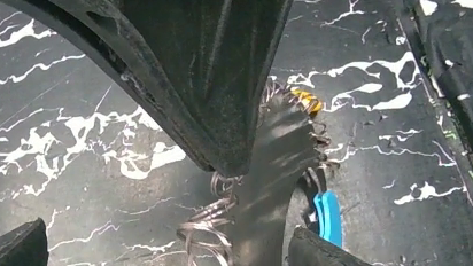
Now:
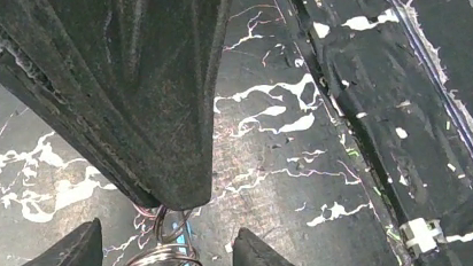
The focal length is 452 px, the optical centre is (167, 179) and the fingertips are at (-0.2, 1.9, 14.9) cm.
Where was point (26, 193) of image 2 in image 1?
[125, 151]
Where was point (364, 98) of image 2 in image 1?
[468, 79]
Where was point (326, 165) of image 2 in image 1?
[420, 145]
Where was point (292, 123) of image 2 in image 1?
[387, 101]
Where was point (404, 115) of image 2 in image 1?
out of view
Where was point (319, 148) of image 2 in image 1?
[414, 128]
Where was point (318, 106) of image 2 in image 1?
[417, 85]
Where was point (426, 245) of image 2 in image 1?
out of view
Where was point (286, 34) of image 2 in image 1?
[389, 11]
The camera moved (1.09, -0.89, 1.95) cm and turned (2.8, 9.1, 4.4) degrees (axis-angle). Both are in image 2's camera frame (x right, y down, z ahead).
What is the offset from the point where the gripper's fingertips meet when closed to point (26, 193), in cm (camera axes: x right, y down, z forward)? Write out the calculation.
In image 1: (125, 151)
Lens distortion: small
Corrected for the turn = (125, 151) rotated by (-2.8, -9.1, -4.4) degrees = (50, 179)
Parallax in x = 50 - 26 = 24 px
Pixels from centre = 50 - 167 = -117 px
Depth = (focal length * move right - pixels from centre * move ahead) / parallax = (452 * 1.09 - (-117) * 1.95) / 24 = (492.68 - (-228.15)) / 24 = 720.83 / 24 = 30.0 cm
Right of the camera = (x - centre x) * depth / focal length = (26 - 167) * 30.0 / 452 = -9.4 cm
Down from the camera = (y - centre y) * depth / focal length = (193 - 179) * 30.0 / 452 = 0.9 cm
Offset = (right, down, depth) - fingertips = (-9.4, 0.9, 30.0) - (-0.2, 1.9, 14.9) = (-9.2, -1.0, 15.1) cm
Between the fingers? no
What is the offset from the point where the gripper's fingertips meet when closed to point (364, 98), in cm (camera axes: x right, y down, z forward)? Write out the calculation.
In image 1: (468, 79)
Lens distortion: small
Corrected for the turn = (468, 79) rotated by (-2.8, -9.1, -4.4) degrees = (365, 91)
Parallax in y = 91 - 98 = -7 px, too small to triangulate
Depth ≈ 31.3 cm
Right of the camera ≈ 13.8 cm
Down from the camera ≈ -5.7 cm
Offset = (right, down, depth) - fingertips = (13.8, -5.7, 31.3) - (-0.2, 1.9, 14.9) = (14.0, -7.6, 16.4) cm
Between the fingers? no
